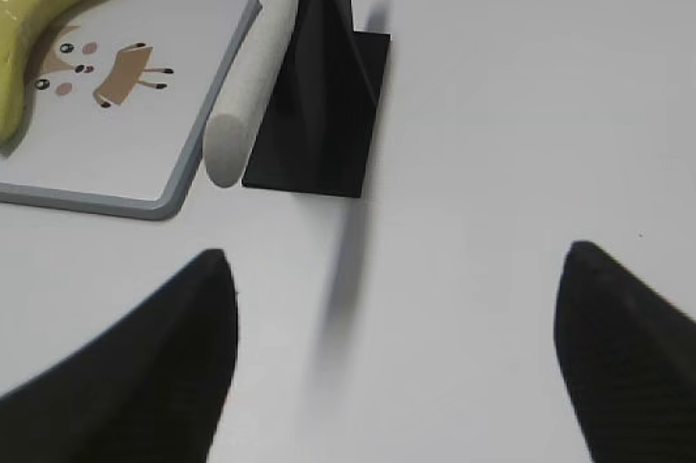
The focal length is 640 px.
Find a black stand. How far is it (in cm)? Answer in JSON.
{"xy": [316, 129], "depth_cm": 39.0}
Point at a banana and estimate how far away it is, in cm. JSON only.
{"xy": [29, 5], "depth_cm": 45.8}
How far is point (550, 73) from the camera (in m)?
0.48
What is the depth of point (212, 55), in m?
0.48
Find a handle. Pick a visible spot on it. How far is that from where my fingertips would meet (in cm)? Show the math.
Where the fingertips would meet: at (400, 298), depth ≈ 12.1 cm
Handle: at (243, 97), depth ≈ 26.0 cm
Forward = object depth − fingertip depth = 26.0 − 12.1 = 13.9 cm
Right of the fingertips ≈ -6.5 cm
Down from the fingertips ≈ -5.3 cm
Total distance = √(forward² + right² + down²) = √(13.9² + (-6.5)² + (-5.3)²) = 16.2 cm
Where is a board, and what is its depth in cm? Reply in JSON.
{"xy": [124, 76], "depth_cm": 46.1}
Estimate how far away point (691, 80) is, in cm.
47.7
